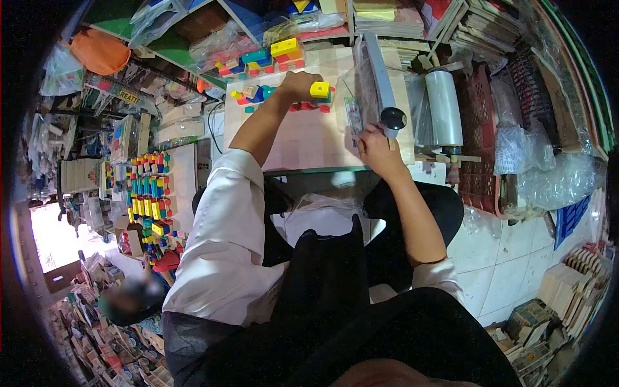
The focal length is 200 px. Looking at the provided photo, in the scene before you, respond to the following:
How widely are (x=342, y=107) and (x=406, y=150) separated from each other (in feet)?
0.725

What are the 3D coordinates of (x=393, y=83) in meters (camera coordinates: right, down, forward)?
(0.221, -0.330, 0.486)

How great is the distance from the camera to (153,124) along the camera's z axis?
0.881 meters

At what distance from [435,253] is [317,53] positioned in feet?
2.164

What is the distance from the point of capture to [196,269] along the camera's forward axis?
14.4 cm

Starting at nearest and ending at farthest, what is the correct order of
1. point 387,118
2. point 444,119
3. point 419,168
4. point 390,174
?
point 387,118 < point 390,174 < point 444,119 < point 419,168

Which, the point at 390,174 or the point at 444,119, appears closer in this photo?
the point at 390,174

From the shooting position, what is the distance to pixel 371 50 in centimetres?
36.5

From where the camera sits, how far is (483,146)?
559 millimetres

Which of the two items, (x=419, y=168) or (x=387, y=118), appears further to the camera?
(x=419, y=168)

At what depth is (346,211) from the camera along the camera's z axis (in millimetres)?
869

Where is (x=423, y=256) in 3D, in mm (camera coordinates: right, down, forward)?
(200, 116, 327)

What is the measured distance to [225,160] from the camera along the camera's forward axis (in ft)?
0.861

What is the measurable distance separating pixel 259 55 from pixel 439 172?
2.839 ft

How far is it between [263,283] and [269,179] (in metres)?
0.762

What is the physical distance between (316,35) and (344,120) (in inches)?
11.91

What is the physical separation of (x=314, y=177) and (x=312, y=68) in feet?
1.585

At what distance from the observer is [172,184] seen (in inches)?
30.70

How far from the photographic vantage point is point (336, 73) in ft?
1.751

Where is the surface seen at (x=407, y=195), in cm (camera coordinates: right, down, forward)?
(16.8, 0.0, 34.7)

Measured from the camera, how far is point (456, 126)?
53.1 cm

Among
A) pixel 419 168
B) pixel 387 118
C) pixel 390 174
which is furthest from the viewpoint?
pixel 419 168
